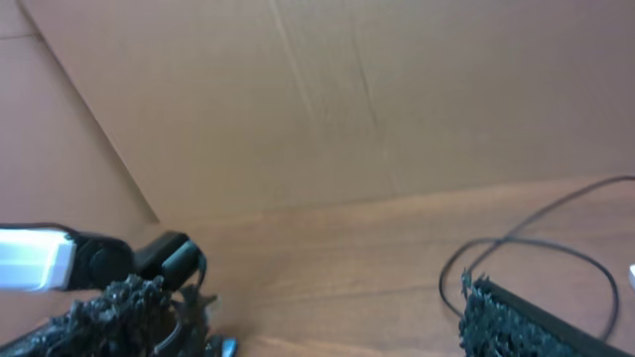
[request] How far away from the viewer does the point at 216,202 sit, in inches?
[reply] It's 37.3 inches away.
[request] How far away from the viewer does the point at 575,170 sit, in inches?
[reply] It's 23.2 inches away.
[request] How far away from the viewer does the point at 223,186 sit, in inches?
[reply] It's 35.6 inches away.
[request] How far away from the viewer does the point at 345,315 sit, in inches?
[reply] It's 19.9 inches away.
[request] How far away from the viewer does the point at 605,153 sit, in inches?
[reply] It's 22.1 inches away.
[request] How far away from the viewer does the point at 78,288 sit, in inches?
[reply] It's 13.2 inches away.
